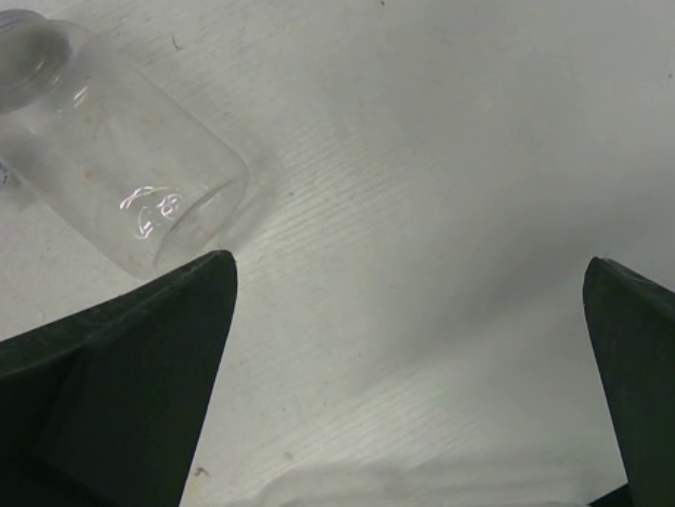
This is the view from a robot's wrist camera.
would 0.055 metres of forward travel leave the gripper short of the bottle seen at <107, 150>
Yes
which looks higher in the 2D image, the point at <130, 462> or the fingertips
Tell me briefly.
The fingertips are higher in the 2D image.
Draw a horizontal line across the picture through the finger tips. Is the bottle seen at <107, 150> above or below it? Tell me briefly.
In the picture, the bottle seen at <107, 150> is above the finger tips.
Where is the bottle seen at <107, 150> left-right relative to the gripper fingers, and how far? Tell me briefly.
From here, 0.153 metres left.
